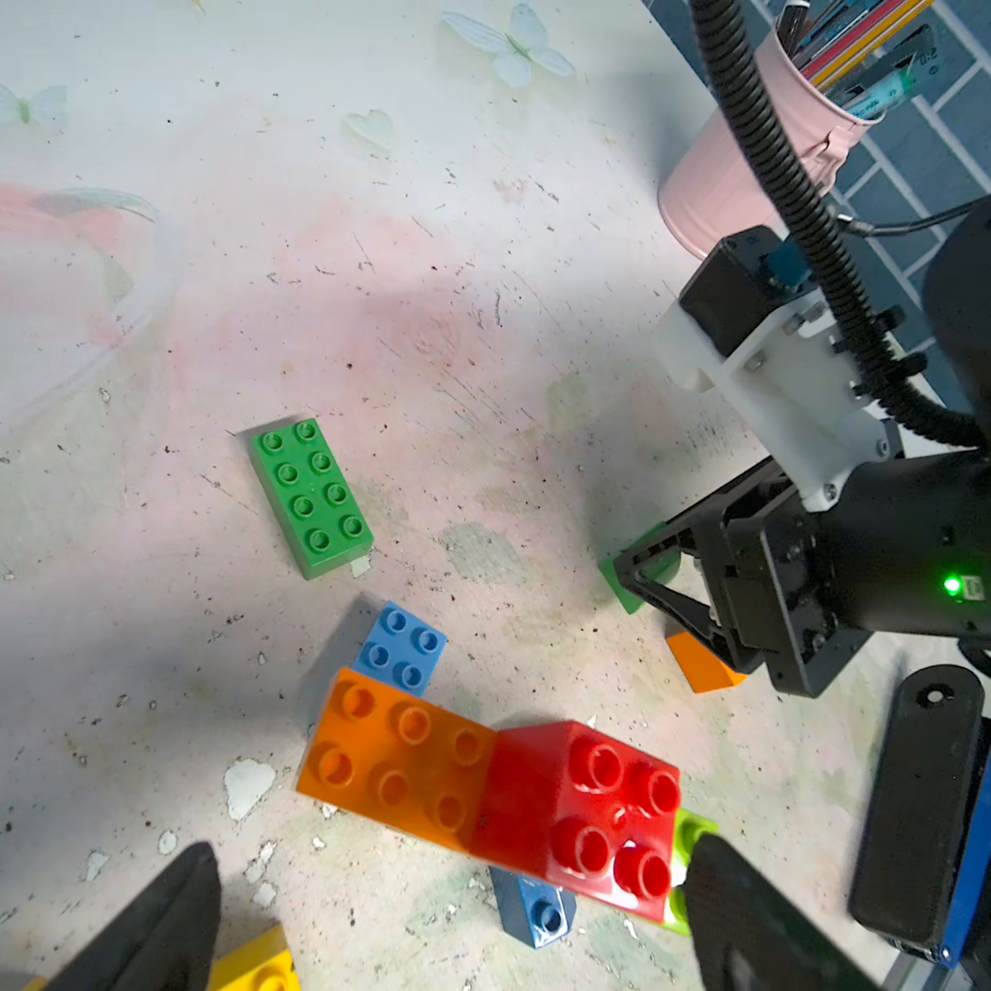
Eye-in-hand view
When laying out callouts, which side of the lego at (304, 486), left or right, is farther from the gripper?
left
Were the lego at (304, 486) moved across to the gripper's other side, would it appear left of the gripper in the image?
no
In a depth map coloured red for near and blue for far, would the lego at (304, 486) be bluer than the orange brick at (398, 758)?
yes
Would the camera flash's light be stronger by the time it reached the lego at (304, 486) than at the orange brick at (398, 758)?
no
